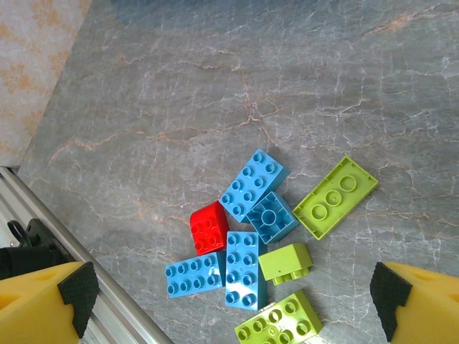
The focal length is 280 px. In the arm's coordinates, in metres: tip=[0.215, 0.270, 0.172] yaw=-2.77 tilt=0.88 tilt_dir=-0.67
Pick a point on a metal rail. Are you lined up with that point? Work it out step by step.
Metal rail: pixel (110, 295)
Where the gripper would land if it went straight down: (336, 258)
Error right in the picture ≈ -0.270 m
Error up in the picture ≈ -0.047 m
Picture right, in the arm's axes = (cos(yaw), sin(yaw)) = (cos(-2.77), sin(-2.77)) = (-0.932, -0.363)
Picture up, in the arm's axes = (-sin(yaw), cos(yaw)) = (0.363, -0.932)
Move = error right * picture right + error up * picture up = -0.270 * (-0.932, -0.363) + (-0.047) * (0.363, -0.932) = (0.235, 0.142) m
New position = tip + move = (0.215, 0.270) + (0.235, 0.142) = (0.450, 0.412) m
Distance to move = sqrt(0.235^2 + 0.142^2) = 0.275 m
Lined up (within 0.02 m)? 0.275 >= 0.02, so no
